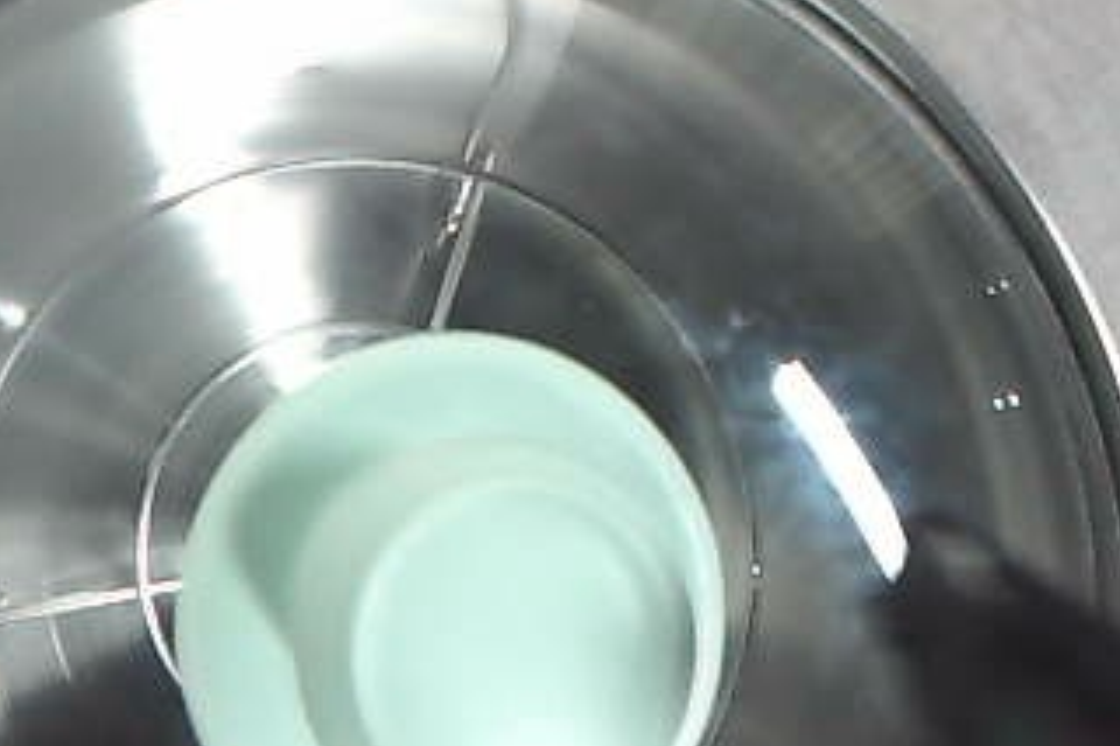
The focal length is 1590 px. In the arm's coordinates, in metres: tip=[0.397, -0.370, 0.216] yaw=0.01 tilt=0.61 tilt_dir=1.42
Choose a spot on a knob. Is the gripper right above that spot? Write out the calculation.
Knob: pixel (449, 611)
Going straight down, the gripper lands at: (445, 569)
Offset right in the image ≈ 0.000 m
Offset up in the image ≈ -0.003 m
Image right, in the arm's axes = (cos(yaw), sin(yaw)) = (cos(0.01), sin(0.01)) = (1.000, 0.010)
Image up, in the arm's axes = (-sin(yaw), cos(yaw)) = (-0.010, 1.000)
Move = offset right × image right + offset up × image up = 0.000 × (1.000, 0.010) + (-0.003) × (-0.010, 1.000) = (0.000, -0.003) m
Goal = tip + move = (0.397, -0.370) + (0.000, -0.003) = (0.397, -0.373) m
Distance to move = √(0.000² + (-0.003)²) = 0.003 m
Lined up (within 0.02 m)? 0.003 < 0.02, so yes
